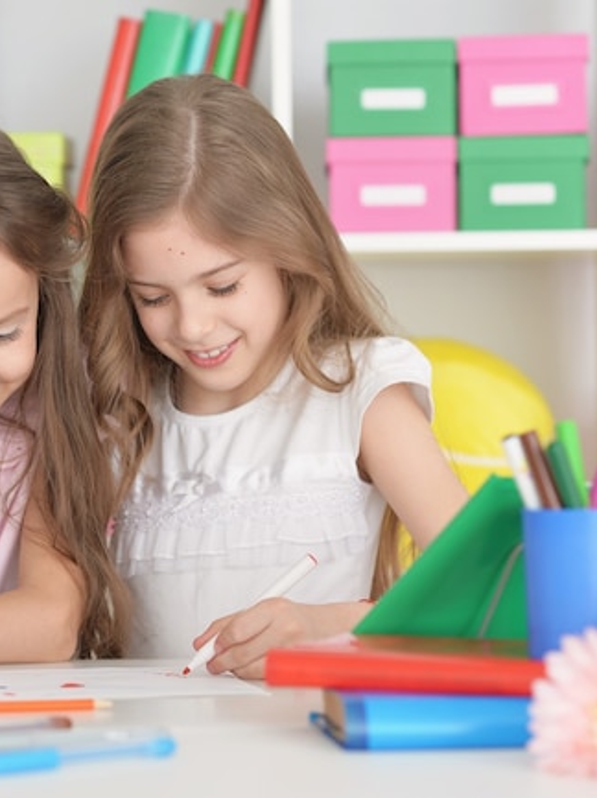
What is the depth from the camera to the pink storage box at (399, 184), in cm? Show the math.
Opposite edges: (328, 184), (456, 184)
Real span across the view ≈ 18.3 cm
Apparent span = 456 − 328 = 128 px
Focal length ≈ 1640 px
Depth = focal length × real span ÷ apparent span = 1640 × 18.3 ÷ 128 = 234.5 cm
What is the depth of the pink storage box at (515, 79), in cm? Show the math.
Opposite edges: (458, 84), (587, 84)
Real span across the view ≈ 18.2 cm
Apparent span = 587 − 458 = 129 px
Depth = focal length × real span ÷ apparent span = 1640 × 18.2 ÷ 129 = 231.4 cm
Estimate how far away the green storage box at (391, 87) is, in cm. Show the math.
Opposite edges: (327, 87), (456, 87)
Real span across the view ≈ 18.3 cm
Apparent span = 456 − 327 = 129 px
Depth = focal length × real span ÷ apparent span = 1640 × 18.3 ÷ 129 = 232.7 cm
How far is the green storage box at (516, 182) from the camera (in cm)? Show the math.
Opposite edges: (458, 182), (587, 182)
Real span across the view ≈ 18.2 cm
Apparent span = 587 − 458 = 129 px
Depth = focal length × real span ÷ apparent span = 1640 × 18.2 ÷ 129 = 231.4 cm
